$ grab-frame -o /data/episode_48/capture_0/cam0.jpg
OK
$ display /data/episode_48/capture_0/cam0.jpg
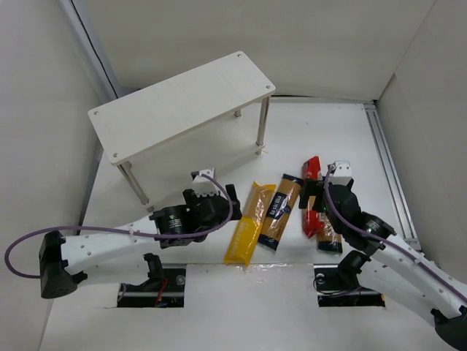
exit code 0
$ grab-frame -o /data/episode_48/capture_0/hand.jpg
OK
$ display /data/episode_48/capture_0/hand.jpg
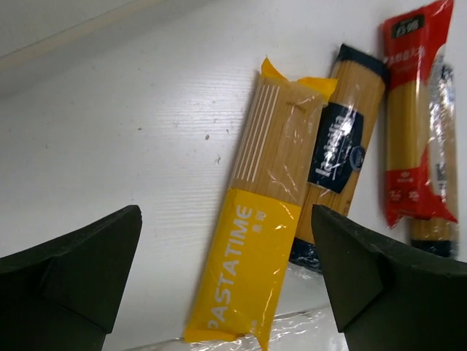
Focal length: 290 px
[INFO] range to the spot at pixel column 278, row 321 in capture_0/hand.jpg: 32.3 cm
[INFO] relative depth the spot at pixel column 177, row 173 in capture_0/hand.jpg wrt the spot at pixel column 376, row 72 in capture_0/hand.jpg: -5.8 cm
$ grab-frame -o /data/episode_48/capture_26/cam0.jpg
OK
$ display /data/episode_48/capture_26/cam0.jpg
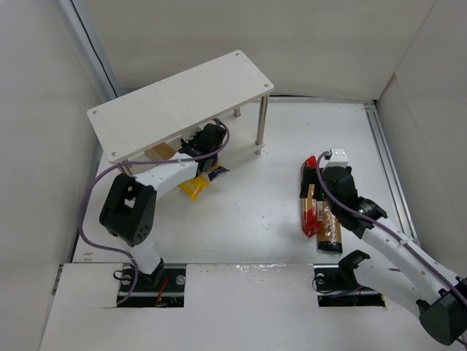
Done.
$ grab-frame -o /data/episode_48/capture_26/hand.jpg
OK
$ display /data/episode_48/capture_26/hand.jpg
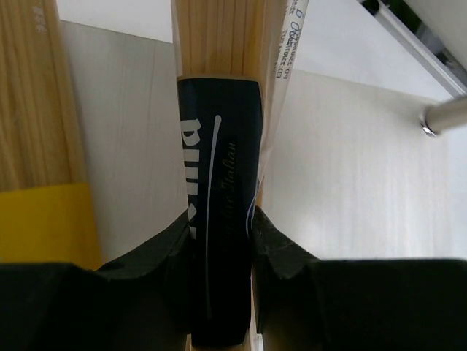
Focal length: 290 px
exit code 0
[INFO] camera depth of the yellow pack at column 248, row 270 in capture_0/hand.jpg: 28.5 cm
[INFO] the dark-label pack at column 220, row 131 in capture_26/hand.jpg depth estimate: 9.5 cm
